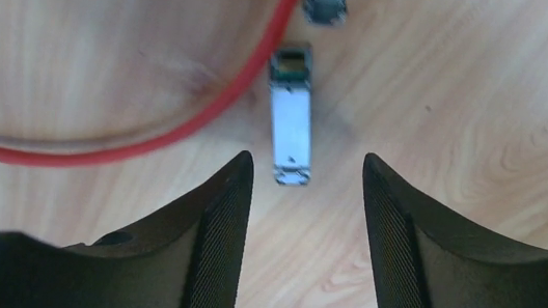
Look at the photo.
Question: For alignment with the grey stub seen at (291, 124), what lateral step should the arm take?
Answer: left: 0.2 inches

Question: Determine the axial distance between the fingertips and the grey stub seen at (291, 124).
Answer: 0.3 inches

